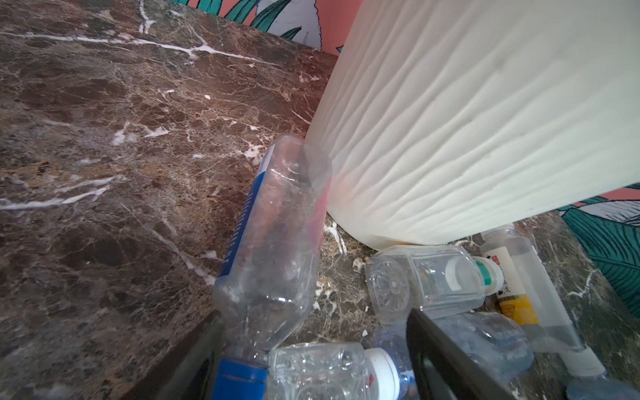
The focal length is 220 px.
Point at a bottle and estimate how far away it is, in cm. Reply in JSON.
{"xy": [265, 282], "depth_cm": 13.7}
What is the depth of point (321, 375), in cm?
12.7
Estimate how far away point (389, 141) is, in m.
0.161
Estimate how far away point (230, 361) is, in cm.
12.7
